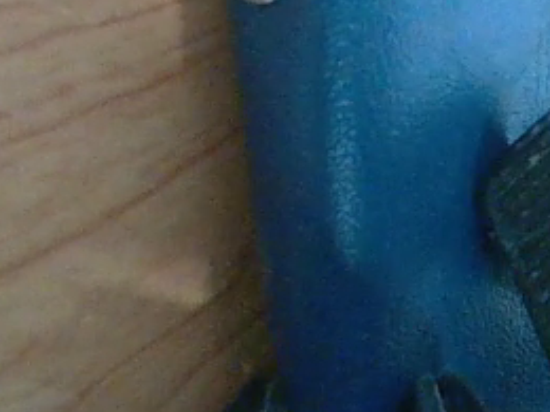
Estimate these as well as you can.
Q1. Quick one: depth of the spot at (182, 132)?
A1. Maybe 82 mm.

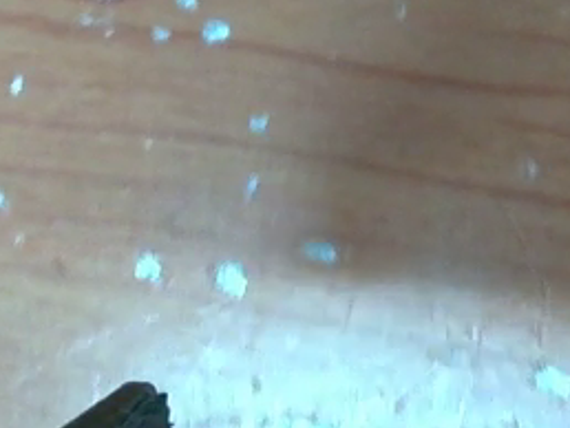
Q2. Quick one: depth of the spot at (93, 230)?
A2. Maybe 127 mm.

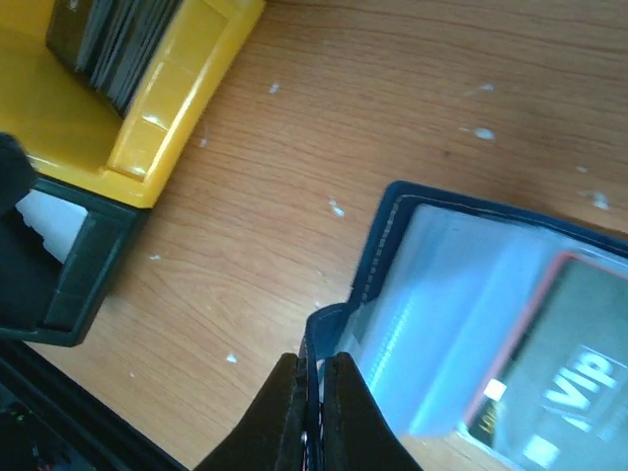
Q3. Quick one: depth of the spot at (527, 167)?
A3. Maybe 156 mm.

